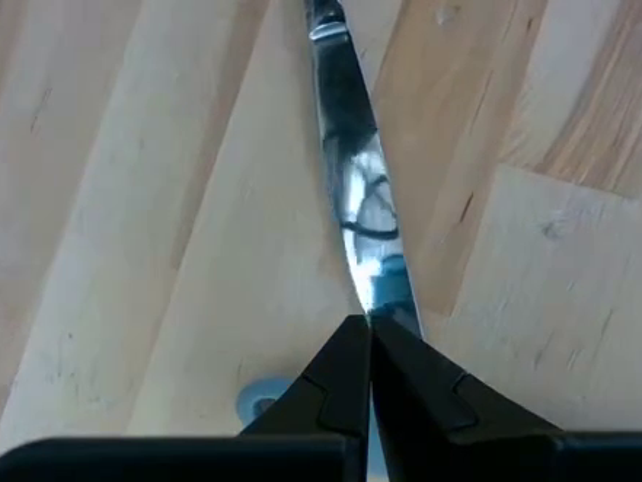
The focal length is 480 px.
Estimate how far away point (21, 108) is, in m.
0.173
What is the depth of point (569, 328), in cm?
13.3
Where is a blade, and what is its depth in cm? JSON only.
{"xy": [354, 157], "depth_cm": 14.5}
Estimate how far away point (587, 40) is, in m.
0.140
